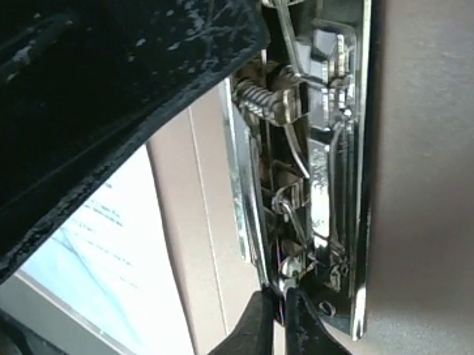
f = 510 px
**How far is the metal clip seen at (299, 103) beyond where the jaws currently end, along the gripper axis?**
About 0.6 centimeters along the axis.

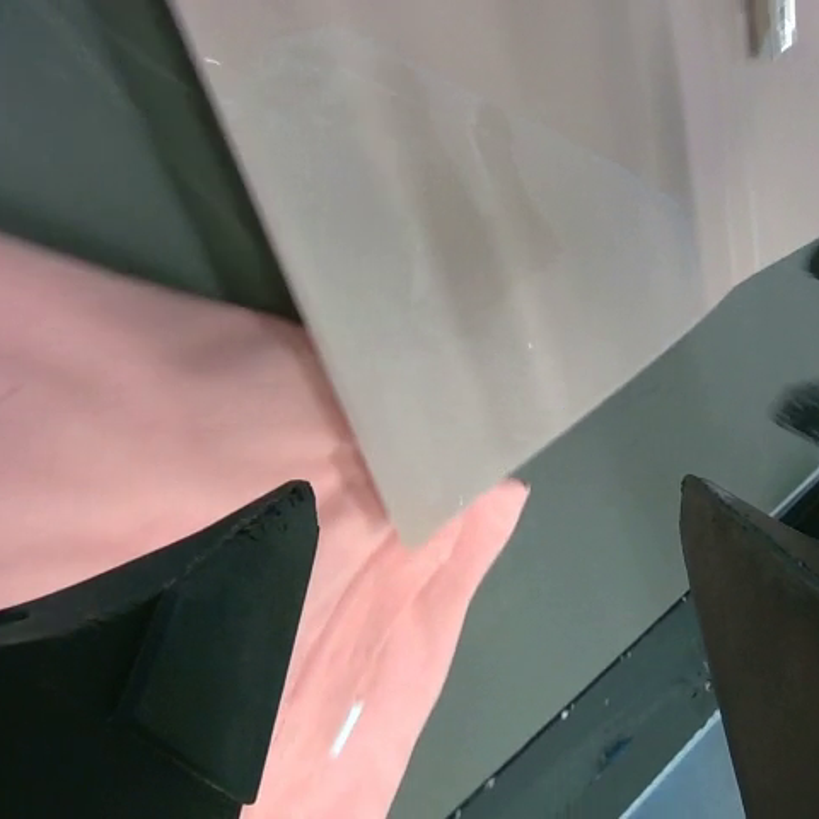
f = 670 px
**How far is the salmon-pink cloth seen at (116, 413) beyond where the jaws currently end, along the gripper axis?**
About 3.3 centimeters along the axis.

